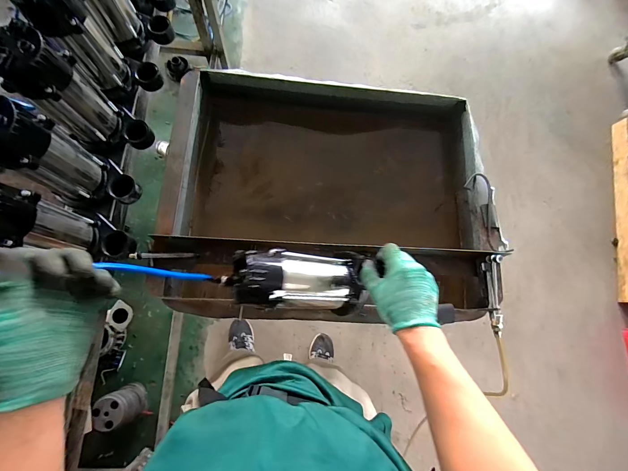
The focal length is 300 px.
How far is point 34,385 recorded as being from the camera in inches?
10.06

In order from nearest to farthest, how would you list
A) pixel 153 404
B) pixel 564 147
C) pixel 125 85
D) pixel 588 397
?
pixel 125 85 → pixel 153 404 → pixel 588 397 → pixel 564 147

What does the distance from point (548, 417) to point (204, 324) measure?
163.3 centimetres

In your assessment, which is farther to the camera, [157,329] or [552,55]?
[552,55]

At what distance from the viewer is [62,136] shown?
50.0 centimetres

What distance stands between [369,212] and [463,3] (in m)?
1.871

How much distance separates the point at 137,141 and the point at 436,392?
707mm

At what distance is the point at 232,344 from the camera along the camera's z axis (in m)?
1.242

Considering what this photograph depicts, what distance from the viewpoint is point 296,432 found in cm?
31.3

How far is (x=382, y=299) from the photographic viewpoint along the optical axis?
445 mm

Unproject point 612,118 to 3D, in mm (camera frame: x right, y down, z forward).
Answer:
(1702, -668, 1685)

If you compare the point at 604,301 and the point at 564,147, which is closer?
the point at 604,301

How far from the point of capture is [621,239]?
1.495 metres

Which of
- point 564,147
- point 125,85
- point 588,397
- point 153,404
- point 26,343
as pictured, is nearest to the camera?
point 26,343

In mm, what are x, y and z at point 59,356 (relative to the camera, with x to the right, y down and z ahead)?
(-235, 111, 273)

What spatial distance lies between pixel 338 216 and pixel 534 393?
1.360m

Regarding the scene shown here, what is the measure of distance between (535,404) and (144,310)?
6.077 feet

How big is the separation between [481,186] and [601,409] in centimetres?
146.4

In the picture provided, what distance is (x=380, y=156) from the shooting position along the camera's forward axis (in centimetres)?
84.6

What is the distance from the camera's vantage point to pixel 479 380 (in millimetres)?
1296

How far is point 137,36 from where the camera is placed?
693 mm

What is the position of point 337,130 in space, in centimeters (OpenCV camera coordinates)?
(6.5, -28.5, 80.6)

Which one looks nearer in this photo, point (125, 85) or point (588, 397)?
point (125, 85)
